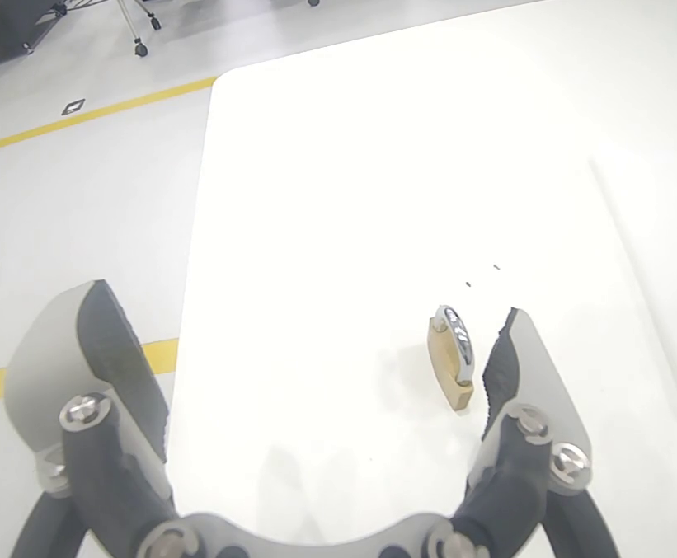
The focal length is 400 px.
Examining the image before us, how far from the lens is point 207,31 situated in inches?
97.94

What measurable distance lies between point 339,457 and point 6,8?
3812mm

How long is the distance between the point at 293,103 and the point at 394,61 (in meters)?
0.12

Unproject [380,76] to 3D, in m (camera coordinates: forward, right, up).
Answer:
(0.431, 0.045, 0.218)

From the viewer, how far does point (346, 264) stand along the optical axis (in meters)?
0.29

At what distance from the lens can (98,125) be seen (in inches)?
79.64

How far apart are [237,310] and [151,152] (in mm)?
1783

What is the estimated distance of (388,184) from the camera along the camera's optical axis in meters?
0.34

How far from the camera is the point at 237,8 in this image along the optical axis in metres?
2.63

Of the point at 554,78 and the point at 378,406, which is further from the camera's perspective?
the point at 554,78

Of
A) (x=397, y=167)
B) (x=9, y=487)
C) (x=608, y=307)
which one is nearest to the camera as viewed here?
(x=608, y=307)

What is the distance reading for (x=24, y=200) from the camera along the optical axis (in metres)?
1.73

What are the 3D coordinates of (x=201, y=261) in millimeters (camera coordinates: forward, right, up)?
(327, -115, 15)

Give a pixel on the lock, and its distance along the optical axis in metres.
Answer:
[449,364], 0.205 metres

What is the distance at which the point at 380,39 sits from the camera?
0.47 metres

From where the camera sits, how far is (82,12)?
323.0 centimetres

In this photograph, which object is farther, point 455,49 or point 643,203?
point 455,49

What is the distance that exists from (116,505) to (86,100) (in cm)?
278.9
